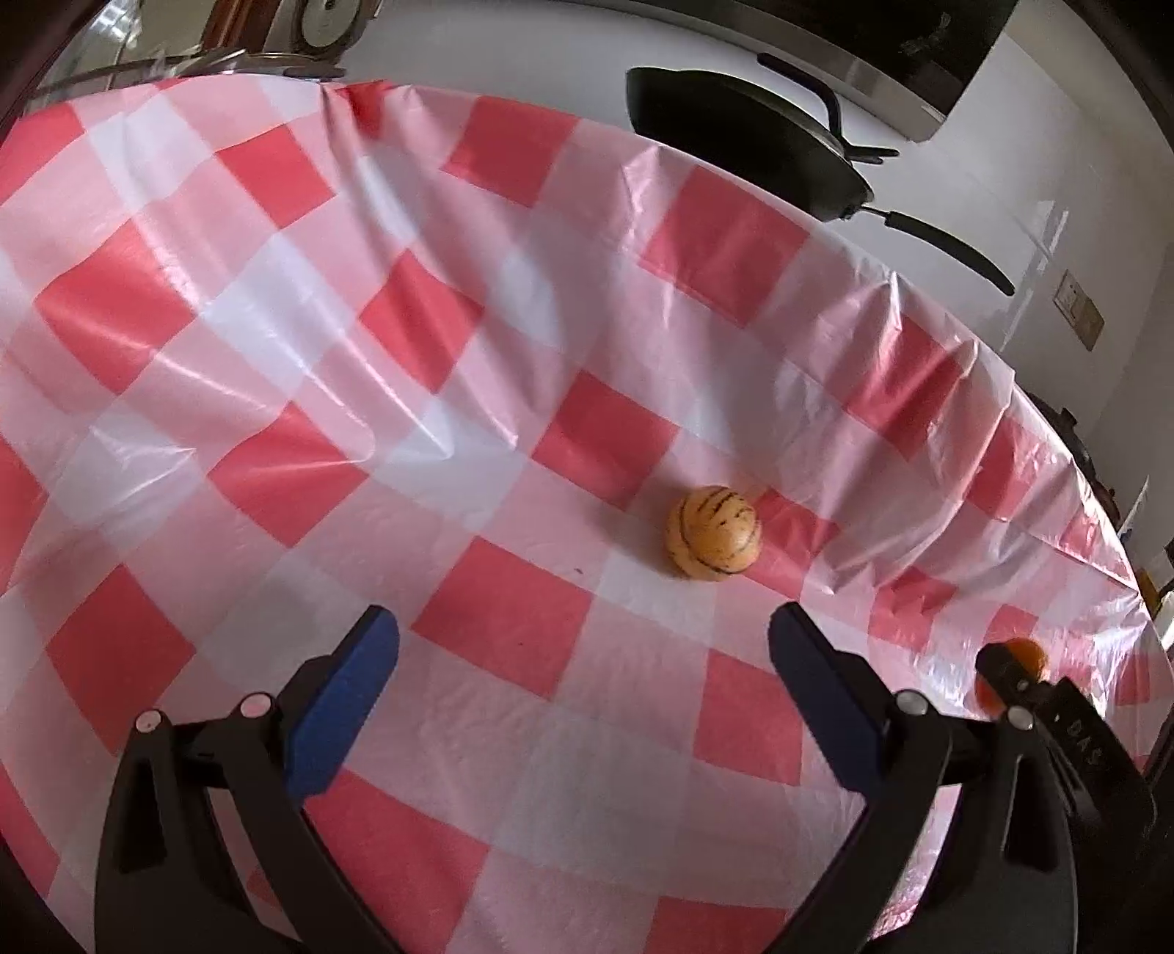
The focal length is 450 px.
Give me the width of the striped fruit, please. I need it in inches. Answer: ~1.8 in
between the striped fruit and the pan which is further from camera Answer: the pan
